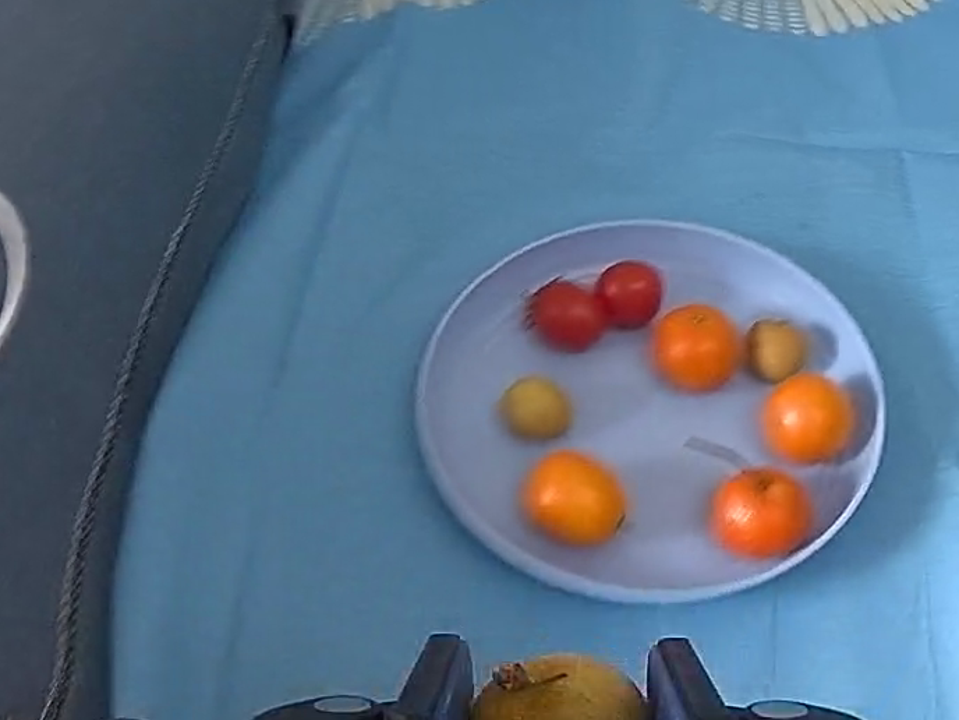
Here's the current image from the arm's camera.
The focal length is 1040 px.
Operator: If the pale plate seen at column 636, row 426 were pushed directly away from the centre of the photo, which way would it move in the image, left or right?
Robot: Right.
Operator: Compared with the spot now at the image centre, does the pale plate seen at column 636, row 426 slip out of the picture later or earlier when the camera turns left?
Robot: Earlier.
